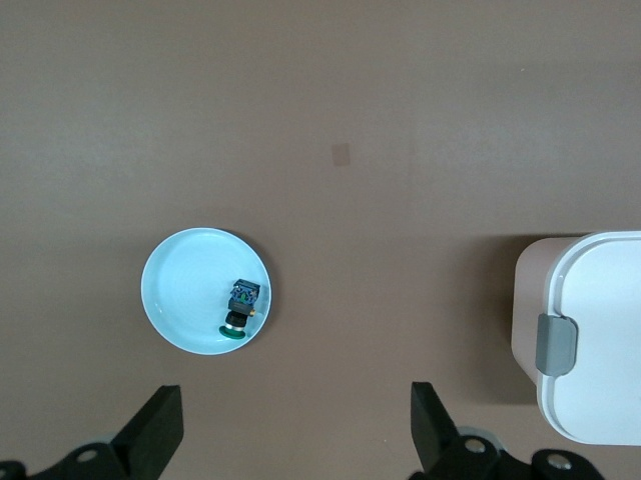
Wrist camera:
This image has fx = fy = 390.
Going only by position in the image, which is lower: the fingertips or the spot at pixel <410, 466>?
In the image, the spot at pixel <410, 466> appears lower than the fingertips.

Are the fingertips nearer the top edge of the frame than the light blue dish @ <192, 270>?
No.

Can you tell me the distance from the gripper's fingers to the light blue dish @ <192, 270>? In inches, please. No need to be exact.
17 inches, roughly.

